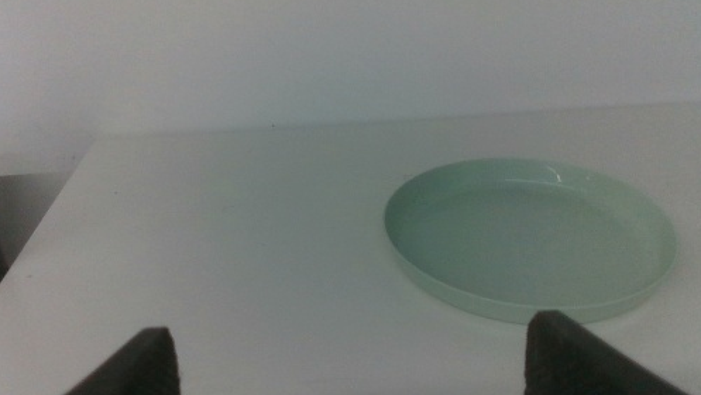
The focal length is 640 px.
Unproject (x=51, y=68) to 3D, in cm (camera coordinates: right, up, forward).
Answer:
(-27.7, 12.0, 59.3)

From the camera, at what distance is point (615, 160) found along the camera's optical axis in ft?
1.769

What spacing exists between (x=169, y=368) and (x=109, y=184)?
466 mm

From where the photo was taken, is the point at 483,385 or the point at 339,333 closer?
the point at 483,385

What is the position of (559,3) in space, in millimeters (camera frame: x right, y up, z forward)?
(189, 176, 585)

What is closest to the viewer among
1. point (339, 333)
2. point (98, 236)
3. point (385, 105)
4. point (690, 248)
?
point (339, 333)

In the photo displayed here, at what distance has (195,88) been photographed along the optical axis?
1.997 feet

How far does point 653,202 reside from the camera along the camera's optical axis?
0.438 meters

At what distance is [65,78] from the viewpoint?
59.8 centimetres

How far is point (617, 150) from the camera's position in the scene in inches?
21.87

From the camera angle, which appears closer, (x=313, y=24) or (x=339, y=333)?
(x=339, y=333)

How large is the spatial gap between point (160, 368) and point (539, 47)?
22.34 inches

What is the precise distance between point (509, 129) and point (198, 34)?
30.2cm

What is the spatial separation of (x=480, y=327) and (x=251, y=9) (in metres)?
0.362

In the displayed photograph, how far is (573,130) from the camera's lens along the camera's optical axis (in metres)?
0.596

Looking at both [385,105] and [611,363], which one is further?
[385,105]

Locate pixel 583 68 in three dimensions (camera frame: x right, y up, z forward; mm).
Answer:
(222, 123, 617)

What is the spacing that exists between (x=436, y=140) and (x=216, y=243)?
9.40 inches

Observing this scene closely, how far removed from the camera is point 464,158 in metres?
0.555

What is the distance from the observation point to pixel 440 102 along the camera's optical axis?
627 millimetres

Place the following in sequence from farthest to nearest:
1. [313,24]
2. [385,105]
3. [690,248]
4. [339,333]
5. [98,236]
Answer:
[385,105], [313,24], [98,236], [690,248], [339,333]

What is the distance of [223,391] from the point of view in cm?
32.6

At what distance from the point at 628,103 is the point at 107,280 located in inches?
20.01
